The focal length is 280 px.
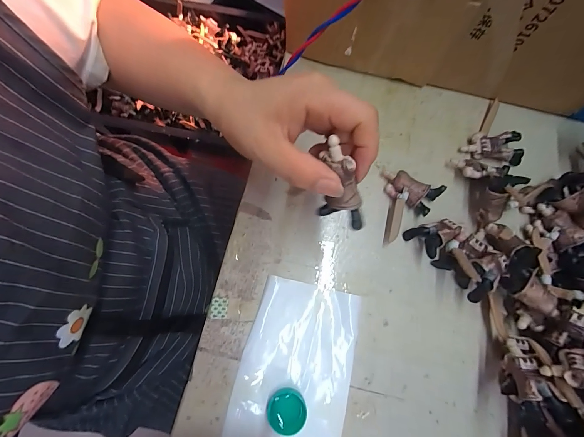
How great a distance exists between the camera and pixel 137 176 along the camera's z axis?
348mm

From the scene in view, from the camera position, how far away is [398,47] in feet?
0.961

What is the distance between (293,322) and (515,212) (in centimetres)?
25.6

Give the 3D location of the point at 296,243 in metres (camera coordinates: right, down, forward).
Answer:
(0.004, 0.025, 0.287)

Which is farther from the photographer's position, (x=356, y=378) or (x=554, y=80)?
(x=554, y=80)

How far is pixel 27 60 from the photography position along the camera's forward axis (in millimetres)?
187

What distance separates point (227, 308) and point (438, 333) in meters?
0.199

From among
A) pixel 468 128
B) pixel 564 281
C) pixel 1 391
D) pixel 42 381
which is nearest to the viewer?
pixel 1 391

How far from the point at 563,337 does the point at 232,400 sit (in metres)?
0.274

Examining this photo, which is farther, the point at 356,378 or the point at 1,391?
the point at 356,378

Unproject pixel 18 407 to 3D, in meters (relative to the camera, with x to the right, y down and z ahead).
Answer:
(-0.198, 0.137, 0.206)

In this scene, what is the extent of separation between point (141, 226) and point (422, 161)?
328mm

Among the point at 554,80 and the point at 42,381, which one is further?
the point at 554,80

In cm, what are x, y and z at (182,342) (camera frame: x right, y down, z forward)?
(-14.8, 16.7, 38.4)

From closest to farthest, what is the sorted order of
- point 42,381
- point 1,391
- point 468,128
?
point 1,391
point 42,381
point 468,128

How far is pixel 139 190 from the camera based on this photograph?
360mm

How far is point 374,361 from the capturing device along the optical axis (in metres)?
0.259

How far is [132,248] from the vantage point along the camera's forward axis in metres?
0.312

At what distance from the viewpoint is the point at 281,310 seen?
26.4cm

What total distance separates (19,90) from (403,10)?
1.011 feet

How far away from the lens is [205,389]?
9.82 inches

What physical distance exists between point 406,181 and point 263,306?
0.188 meters

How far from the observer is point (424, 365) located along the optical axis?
25.8 cm
